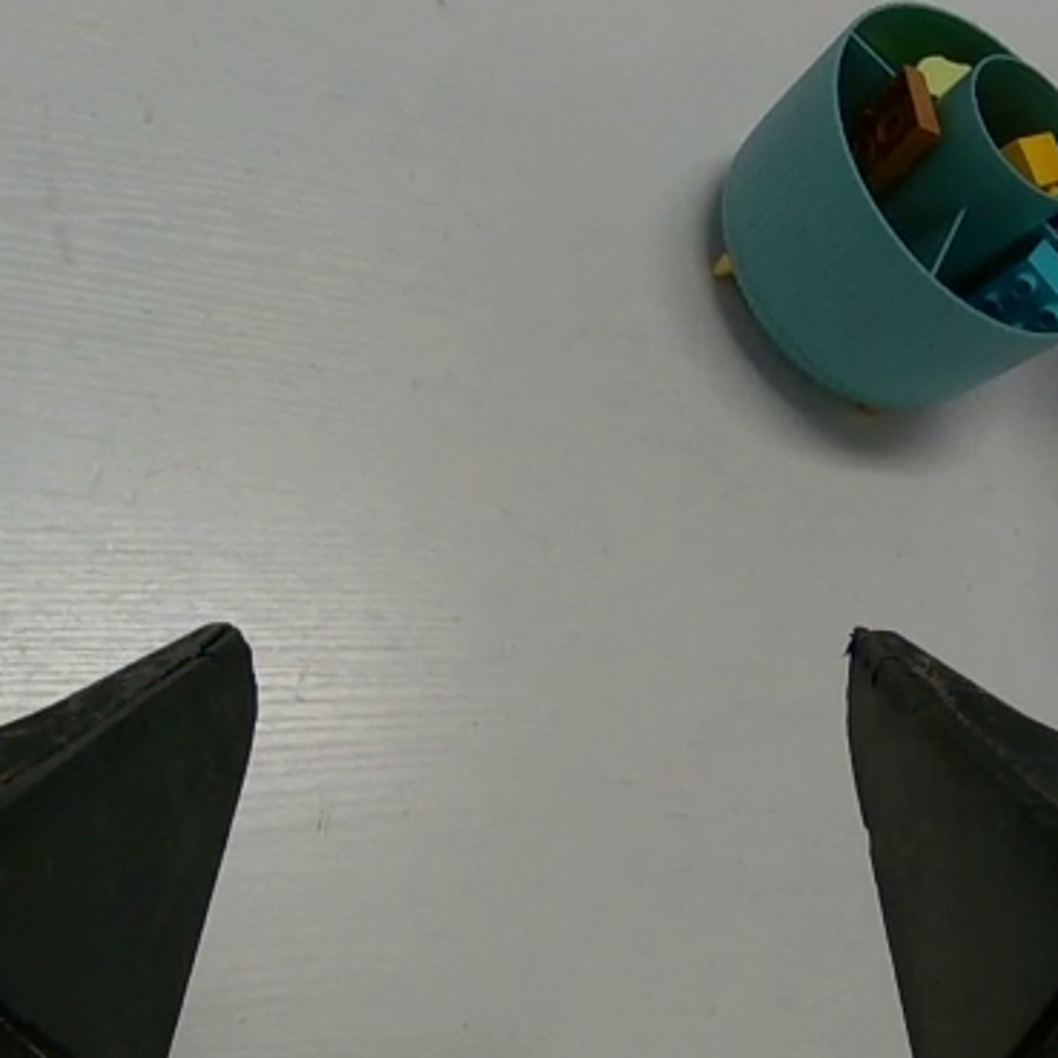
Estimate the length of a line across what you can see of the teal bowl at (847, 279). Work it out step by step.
Actual size ~ 14.0 cm
Opposite edges: (829, 46), (994, 376)
Apparent size = sqrt((994 - 829)**2 + (376 - 46)**2) = 369 px
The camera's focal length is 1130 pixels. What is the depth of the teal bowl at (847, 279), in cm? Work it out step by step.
Distance = focal length * actual size / apparent size = 1130 * 14.0 / 369 = 42.9 cm
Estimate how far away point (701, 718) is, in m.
0.407
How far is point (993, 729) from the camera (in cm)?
10.5
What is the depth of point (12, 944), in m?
0.089
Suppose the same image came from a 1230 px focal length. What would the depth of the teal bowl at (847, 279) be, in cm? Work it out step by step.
Distance = focal length * actual size / apparent size = 1230 * 14.0 / 369 = 46.7 cm
